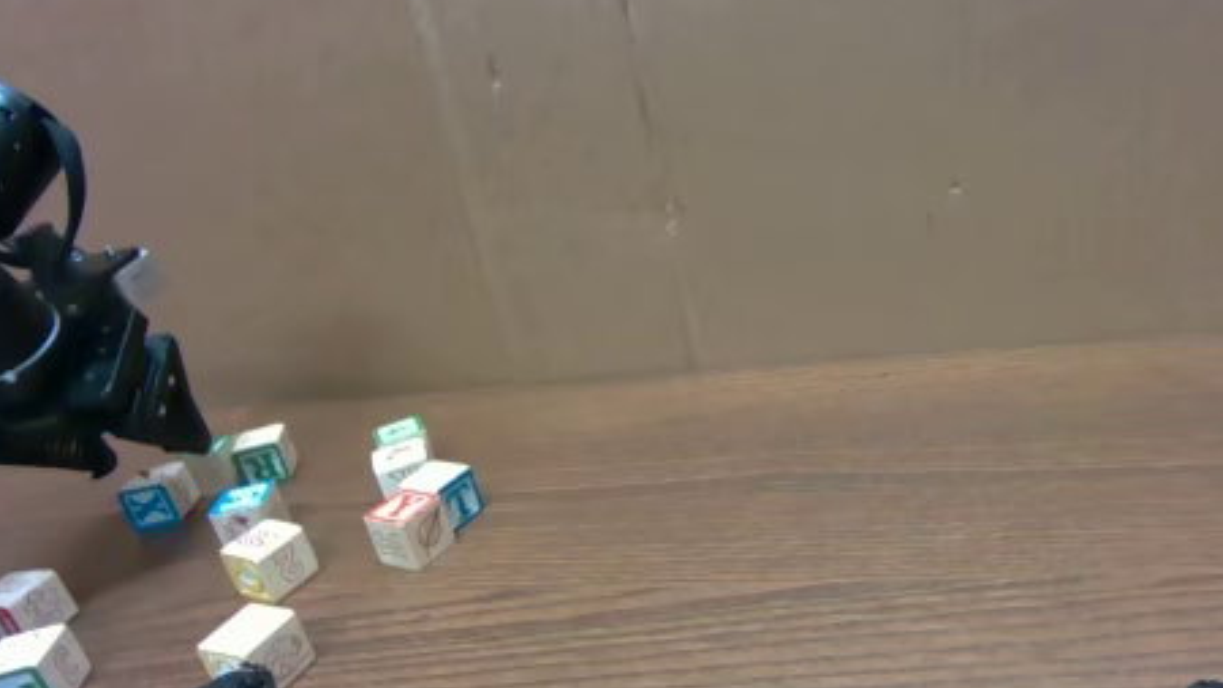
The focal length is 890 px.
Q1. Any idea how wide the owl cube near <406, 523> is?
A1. 38 millimeters

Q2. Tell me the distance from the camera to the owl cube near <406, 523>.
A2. 461 millimeters

